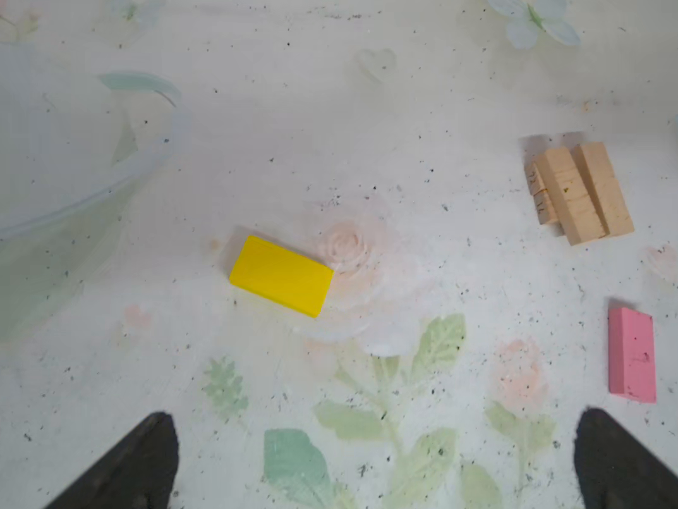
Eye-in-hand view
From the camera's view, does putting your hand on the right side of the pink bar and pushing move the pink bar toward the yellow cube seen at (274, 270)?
Yes.

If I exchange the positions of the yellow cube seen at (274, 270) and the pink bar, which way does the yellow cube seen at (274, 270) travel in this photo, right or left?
Right.

